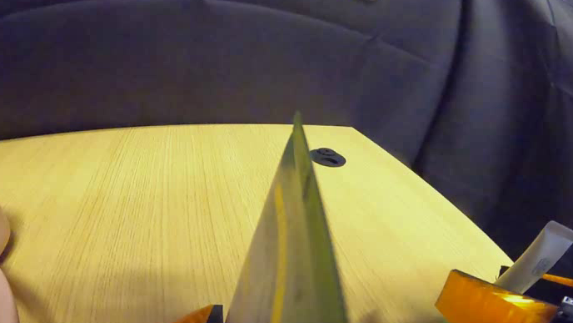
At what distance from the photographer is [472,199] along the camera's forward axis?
1.695 feet

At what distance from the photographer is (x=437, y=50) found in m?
0.471

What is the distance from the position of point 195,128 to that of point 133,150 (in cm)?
11.5

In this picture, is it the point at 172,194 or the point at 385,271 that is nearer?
the point at 385,271

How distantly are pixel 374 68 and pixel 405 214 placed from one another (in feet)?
1.017

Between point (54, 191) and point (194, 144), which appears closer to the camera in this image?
point (54, 191)

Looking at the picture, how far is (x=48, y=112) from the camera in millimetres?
292

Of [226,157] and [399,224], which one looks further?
[226,157]

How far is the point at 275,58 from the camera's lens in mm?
383

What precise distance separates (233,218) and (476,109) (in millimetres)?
583

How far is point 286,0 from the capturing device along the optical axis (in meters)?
0.328

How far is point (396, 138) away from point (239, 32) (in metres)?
0.415

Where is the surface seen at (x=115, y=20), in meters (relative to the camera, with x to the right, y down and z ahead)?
(-0.217, -0.225, 0.256)

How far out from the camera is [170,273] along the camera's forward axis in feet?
0.549

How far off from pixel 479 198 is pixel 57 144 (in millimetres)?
841

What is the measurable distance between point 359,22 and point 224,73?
247mm

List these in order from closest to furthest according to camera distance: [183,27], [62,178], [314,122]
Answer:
[62,178]
[183,27]
[314,122]

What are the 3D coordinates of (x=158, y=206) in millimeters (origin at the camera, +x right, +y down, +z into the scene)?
(-124, 48, 235)

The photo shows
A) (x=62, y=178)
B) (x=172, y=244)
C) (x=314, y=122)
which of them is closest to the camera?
(x=172, y=244)

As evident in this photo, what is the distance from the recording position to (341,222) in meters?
0.261

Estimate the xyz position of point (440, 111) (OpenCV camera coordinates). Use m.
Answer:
(0.375, -0.145, 0.564)

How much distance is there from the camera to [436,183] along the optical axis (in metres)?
0.589

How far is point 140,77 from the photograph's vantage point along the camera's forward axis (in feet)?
1.081
